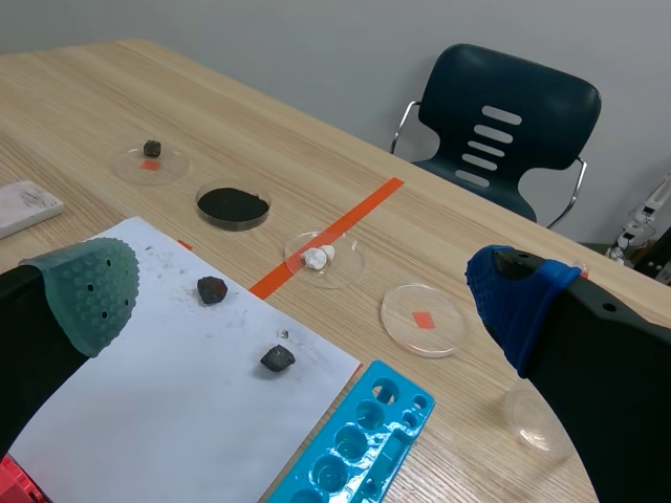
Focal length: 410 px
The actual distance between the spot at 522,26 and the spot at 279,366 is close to 1.218m.
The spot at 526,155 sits 1.173m from the camera.
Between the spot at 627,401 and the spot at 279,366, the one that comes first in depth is the spot at 627,401.
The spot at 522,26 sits 1.142m from the camera.
